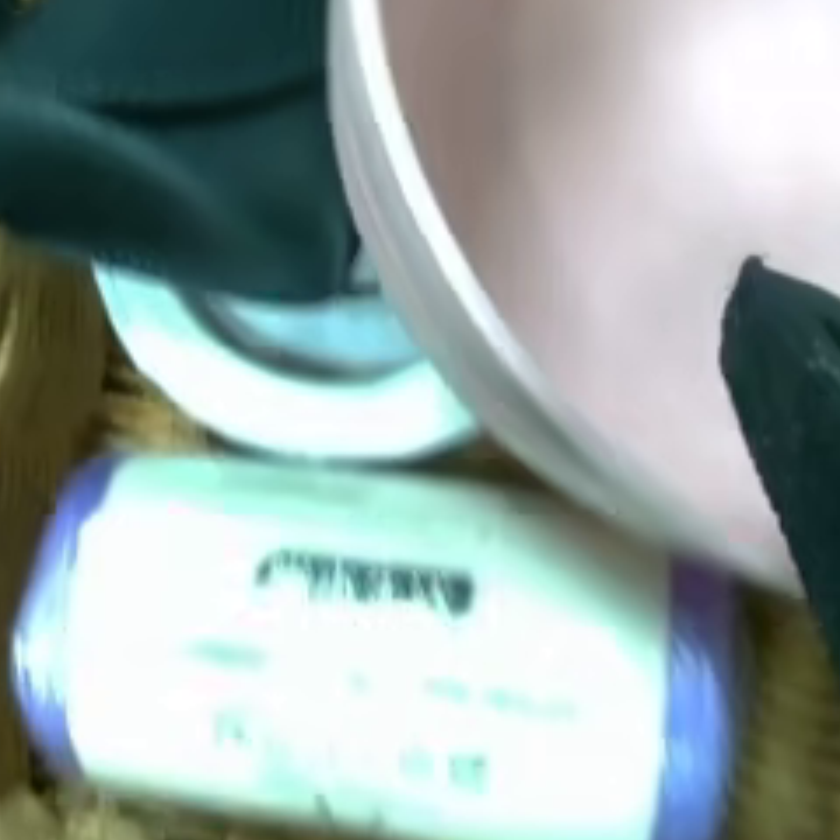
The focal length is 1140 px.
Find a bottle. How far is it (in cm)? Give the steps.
Position in the image: (376, 656)
Edges: (30, 591), (732, 718)
Apparent size = √((732 - 30)² + (718 - 591)²) = 713 px
Real size ≈ 11.3 cm
Distance from the camera = focal length × real size / apparent size = 1140 × 11.3 / 713 = 18.1 cm
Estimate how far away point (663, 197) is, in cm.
18.9
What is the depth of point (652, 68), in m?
0.190
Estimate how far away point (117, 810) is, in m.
0.243
